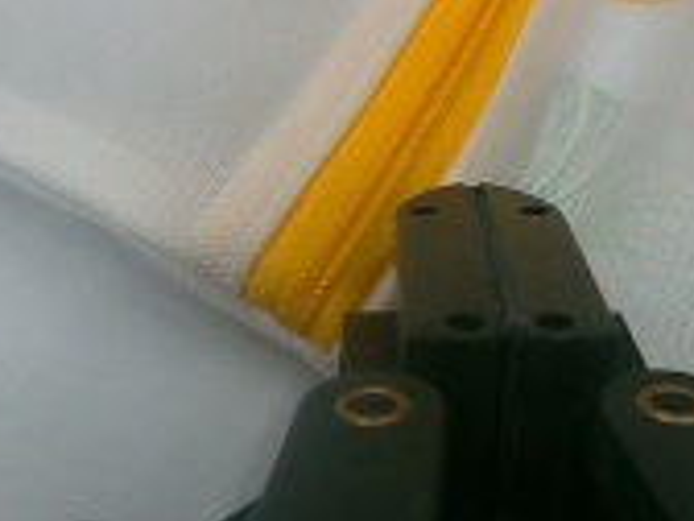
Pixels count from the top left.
Prompt: Taking 6 cm as the threshold, is the yellow zipper @ 444,55 beyond it from the camera? (Y/N)
Response: Y.

Prompt: If I'm looking through this camera, how far away is the spot at pixel 340,246?
Response: About 10.0 cm.

Prompt: Work out how far the spot at pixel 130,444 is from the camera's viewpoint.
Response: About 10.4 cm.

Prompt: Would the spot at pixel 307,225 be more than 20 cm from the camera in this shot? (Y/N)
Response: N.

Prompt: Which of these is closer to the viewer: the spot at pixel 237,316 or the spot at pixel 390,481?
Response: The spot at pixel 390,481.

